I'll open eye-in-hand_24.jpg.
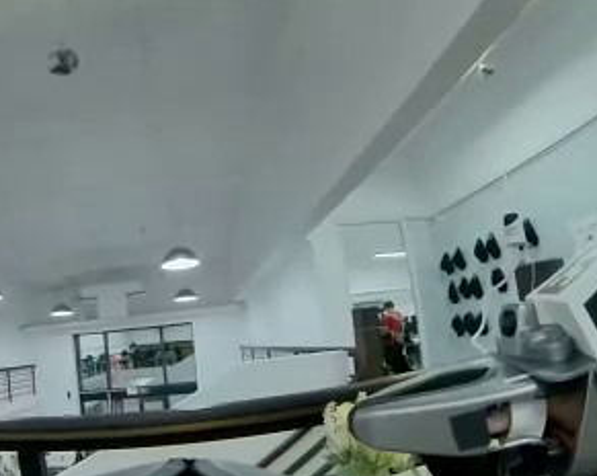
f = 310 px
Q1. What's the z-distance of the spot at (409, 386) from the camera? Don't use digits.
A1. nineteen centimetres

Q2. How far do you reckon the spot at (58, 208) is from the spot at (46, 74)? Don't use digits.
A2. two hundred nineteen centimetres

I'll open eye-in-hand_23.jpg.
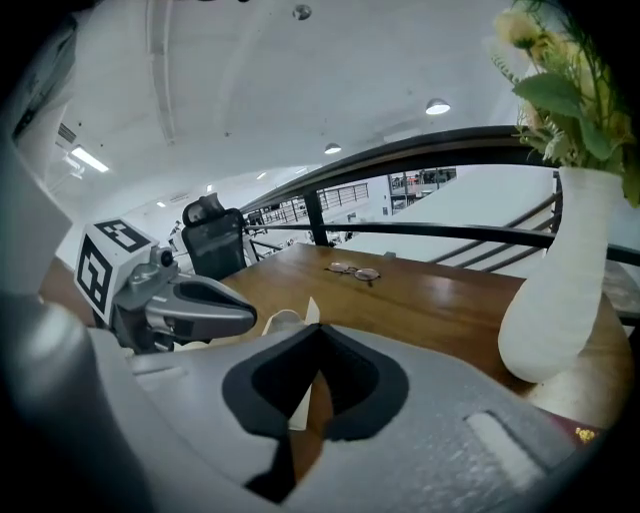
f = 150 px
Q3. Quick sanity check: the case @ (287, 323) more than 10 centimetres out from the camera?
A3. yes

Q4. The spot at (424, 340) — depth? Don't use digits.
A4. fifteen centimetres

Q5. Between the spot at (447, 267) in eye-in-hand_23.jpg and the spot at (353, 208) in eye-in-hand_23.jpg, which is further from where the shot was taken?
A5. the spot at (353, 208) in eye-in-hand_23.jpg

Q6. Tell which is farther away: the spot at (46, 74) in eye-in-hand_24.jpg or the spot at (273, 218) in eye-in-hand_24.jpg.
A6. the spot at (273, 218) in eye-in-hand_24.jpg

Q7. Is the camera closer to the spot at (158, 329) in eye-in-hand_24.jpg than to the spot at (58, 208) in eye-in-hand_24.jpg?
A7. no

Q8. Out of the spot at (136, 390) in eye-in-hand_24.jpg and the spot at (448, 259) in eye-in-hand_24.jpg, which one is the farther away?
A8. the spot at (136, 390) in eye-in-hand_24.jpg

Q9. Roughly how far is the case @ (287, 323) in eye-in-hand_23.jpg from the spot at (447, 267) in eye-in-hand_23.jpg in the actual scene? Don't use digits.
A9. thirty-four centimetres

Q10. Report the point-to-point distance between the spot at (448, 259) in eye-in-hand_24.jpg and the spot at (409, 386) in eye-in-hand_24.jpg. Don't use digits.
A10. four hundred nine centimetres

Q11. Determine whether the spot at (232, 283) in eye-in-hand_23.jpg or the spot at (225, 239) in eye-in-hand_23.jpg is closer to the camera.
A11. the spot at (232, 283) in eye-in-hand_23.jpg

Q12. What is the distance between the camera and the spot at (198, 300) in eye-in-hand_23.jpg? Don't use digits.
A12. eleven centimetres

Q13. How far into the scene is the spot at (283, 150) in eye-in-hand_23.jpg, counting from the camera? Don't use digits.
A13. three hundred ninety-three centimetres

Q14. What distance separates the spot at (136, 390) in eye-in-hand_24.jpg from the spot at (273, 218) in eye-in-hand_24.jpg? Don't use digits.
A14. four hundred sixty-one centimetres

